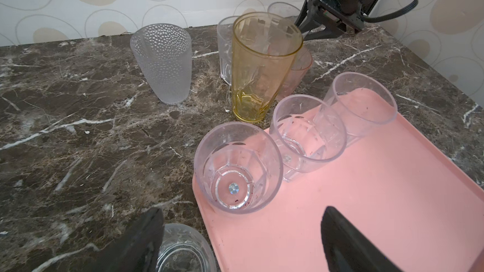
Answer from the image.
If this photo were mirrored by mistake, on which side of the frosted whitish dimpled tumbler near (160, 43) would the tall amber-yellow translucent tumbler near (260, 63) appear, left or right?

Left

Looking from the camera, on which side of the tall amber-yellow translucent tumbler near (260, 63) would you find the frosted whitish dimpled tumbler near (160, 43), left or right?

Left

